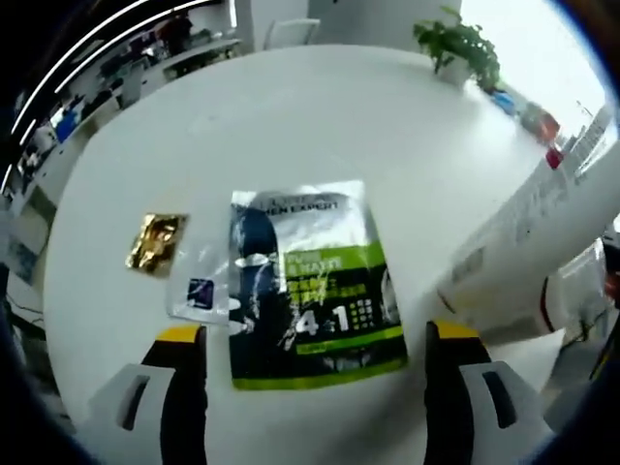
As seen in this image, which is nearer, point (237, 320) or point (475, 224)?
point (237, 320)

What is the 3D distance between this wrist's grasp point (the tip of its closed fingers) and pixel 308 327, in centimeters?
1.4

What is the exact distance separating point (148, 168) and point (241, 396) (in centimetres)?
29.9

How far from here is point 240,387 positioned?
10.4 cm

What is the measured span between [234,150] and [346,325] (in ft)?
0.71

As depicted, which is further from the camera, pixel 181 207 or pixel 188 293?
pixel 181 207

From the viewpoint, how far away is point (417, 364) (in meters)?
0.11

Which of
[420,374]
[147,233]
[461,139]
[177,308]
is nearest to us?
[420,374]

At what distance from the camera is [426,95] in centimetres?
35.2

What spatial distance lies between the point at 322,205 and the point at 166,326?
6.63 inches

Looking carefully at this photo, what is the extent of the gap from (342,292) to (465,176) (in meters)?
0.22

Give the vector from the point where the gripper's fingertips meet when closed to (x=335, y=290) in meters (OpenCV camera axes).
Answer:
(0.017, -0.010, 0.015)

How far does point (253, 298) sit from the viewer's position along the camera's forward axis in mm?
135

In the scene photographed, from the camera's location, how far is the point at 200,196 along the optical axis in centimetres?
18.3

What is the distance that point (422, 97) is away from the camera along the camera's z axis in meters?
0.34

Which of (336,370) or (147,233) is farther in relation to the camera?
(147,233)

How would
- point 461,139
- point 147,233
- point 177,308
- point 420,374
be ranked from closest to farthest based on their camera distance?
point 420,374 → point 177,308 → point 147,233 → point 461,139

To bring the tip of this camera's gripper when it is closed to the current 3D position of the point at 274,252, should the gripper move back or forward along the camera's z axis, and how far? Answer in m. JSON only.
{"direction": "forward", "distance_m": 0.029}

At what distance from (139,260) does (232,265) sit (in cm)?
10.7

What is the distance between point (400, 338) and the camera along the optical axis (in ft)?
0.40

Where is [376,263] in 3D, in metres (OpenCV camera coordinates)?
(0.046, 0.024, 0.150)

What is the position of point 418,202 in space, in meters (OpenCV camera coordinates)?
(0.102, -0.028, 0.182)

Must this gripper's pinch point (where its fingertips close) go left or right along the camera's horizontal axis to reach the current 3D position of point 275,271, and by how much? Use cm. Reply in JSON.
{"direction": "left", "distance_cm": 2.6}

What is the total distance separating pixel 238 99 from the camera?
299mm

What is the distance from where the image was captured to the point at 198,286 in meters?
0.14

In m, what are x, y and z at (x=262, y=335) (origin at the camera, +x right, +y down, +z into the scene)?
(-0.035, 0.070, 0.123)

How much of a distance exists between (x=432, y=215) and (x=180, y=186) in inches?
10.46
